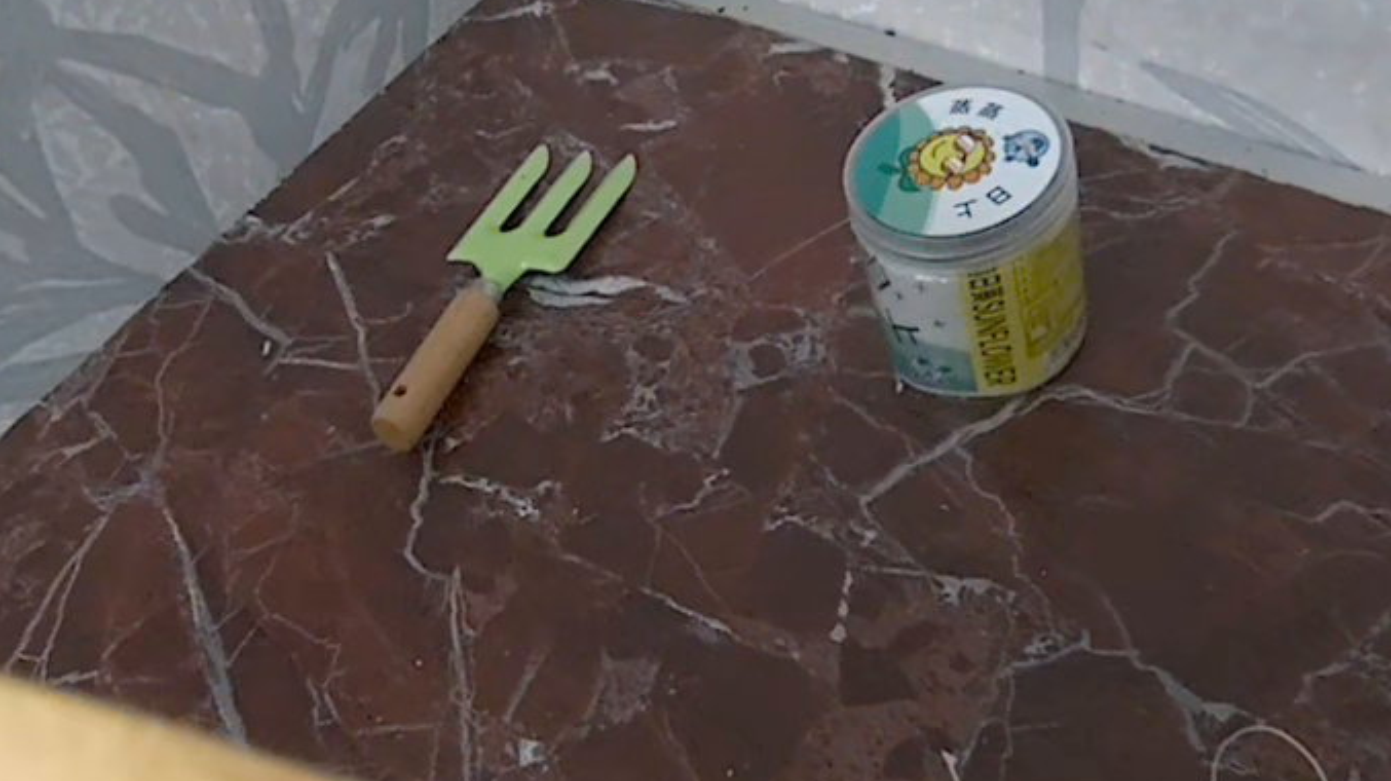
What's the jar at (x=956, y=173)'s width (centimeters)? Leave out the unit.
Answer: 7.7
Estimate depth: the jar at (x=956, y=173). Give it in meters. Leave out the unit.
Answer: 0.509
